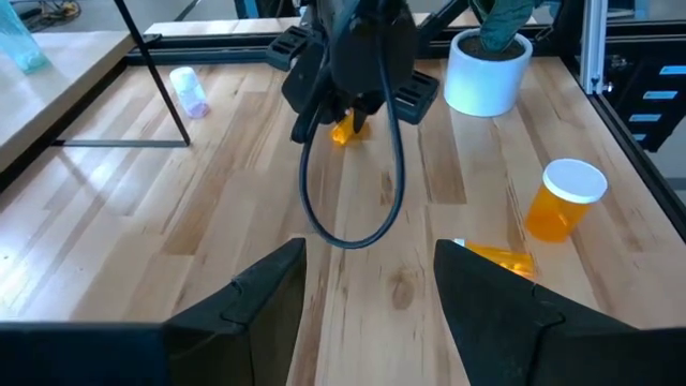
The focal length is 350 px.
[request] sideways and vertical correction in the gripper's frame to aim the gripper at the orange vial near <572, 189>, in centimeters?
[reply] It's 17.3 cm to the right and 3.4 cm down in the gripper's frame.
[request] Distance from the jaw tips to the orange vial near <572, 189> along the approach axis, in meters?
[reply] Roughly 0.168 m ahead of the tips.
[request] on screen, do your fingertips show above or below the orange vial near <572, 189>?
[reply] In the picture, the fingertips are below the orange vial near <572, 189>.
